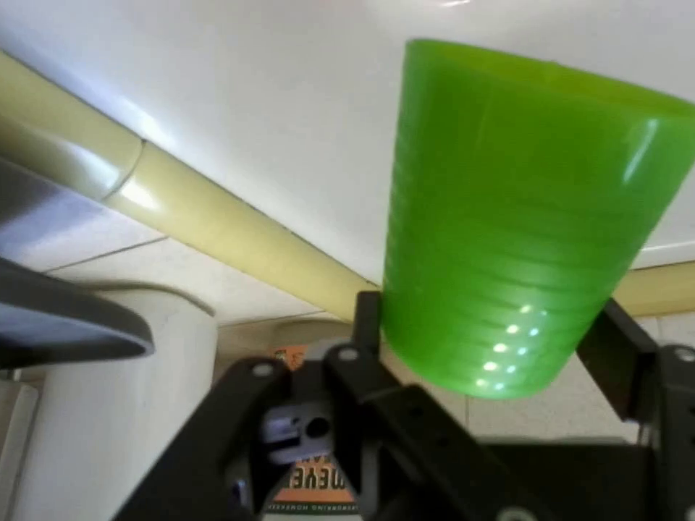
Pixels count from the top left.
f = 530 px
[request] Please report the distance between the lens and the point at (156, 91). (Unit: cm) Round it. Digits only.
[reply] 19
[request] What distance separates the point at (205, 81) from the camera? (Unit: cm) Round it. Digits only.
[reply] 19
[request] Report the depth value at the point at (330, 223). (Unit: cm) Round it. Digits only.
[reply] 26
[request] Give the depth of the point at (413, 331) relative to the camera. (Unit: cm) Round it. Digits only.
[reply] 13
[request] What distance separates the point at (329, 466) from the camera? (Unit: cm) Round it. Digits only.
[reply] 28
